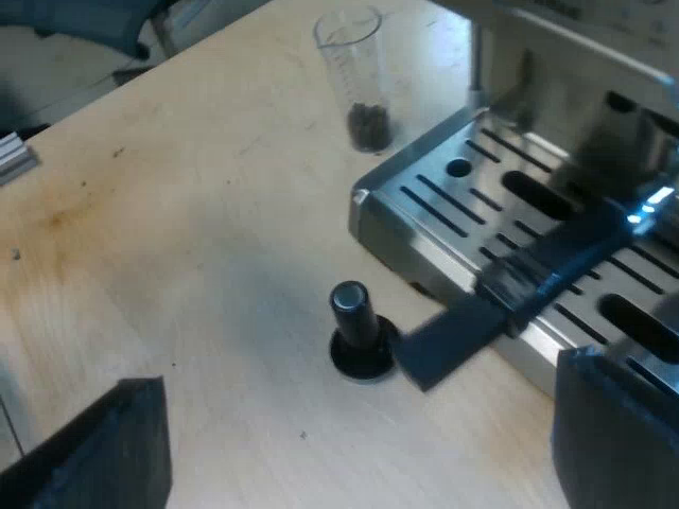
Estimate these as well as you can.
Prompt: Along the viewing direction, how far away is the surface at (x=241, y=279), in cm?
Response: 51 centimetres

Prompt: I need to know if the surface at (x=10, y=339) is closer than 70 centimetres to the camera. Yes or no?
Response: yes

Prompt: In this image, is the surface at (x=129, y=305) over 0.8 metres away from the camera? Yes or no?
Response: no

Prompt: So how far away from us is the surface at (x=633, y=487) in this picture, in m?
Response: 0.09 metres

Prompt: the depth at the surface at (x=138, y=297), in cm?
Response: 52 centimetres

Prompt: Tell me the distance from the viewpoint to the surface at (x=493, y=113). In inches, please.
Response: 19 inches

